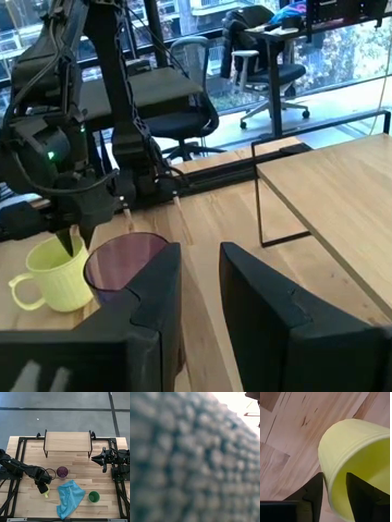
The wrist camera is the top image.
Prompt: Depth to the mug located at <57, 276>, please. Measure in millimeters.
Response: Depth: 465 mm.

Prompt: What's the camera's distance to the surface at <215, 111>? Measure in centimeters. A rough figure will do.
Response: The camera is 265 cm from the surface at <215, 111>.

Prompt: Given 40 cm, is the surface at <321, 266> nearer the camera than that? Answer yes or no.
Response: No

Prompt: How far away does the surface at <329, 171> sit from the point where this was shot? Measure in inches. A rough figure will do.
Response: It's 18 in away.

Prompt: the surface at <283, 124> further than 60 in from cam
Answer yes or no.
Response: Yes

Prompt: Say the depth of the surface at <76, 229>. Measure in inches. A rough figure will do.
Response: The surface at <76, 229> sits about 20 in away.

